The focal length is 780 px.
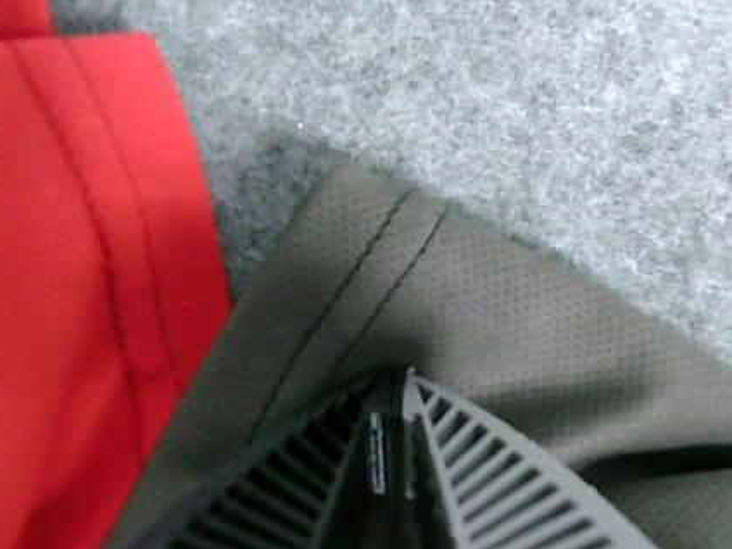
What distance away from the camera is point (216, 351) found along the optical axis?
134 millimetres

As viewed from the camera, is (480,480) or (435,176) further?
(435,176)

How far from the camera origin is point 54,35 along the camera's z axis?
0.142 metres

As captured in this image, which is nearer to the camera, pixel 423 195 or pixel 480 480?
pixel 480 480

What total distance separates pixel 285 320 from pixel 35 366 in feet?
0.128

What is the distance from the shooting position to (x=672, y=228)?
14.6 cm

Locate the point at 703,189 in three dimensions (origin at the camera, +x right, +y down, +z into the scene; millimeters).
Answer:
(65, -16, 146)

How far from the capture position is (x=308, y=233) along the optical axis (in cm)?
13.3

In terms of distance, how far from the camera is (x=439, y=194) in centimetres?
14.6

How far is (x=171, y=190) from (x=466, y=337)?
0.187 ft

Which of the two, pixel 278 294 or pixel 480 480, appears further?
pixel 278 294

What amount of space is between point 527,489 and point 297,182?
0.076 metres

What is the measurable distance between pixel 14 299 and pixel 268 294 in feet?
0.126

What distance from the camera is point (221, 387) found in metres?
0.134

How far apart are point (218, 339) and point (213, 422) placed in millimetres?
14

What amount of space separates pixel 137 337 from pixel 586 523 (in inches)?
3.20

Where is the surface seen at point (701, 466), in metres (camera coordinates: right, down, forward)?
(0.060, 0.034, 0.136)

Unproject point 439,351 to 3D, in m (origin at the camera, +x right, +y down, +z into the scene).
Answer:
(0.012, 0.013, 0.132)

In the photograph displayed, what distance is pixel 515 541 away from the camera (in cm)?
8.7

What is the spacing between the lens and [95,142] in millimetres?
131

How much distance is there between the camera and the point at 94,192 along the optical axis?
13.0 centimetres
